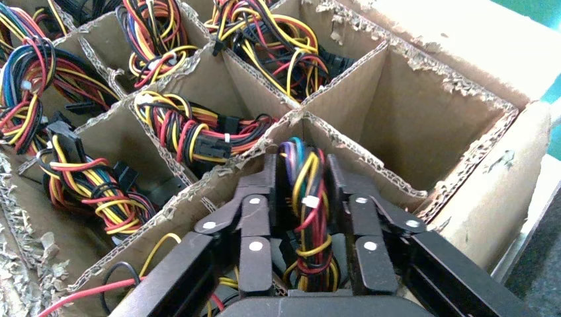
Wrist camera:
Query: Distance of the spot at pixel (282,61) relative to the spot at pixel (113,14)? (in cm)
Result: 15.3 centimetres.
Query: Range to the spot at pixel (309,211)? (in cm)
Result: 11.8 centimetres.
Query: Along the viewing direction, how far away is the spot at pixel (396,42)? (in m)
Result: 0.191 metres.
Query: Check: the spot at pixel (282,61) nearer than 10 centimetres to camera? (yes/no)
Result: No.
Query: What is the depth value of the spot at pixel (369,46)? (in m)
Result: 0.208 metres.
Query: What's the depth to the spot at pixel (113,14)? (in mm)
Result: 234 millimetres.
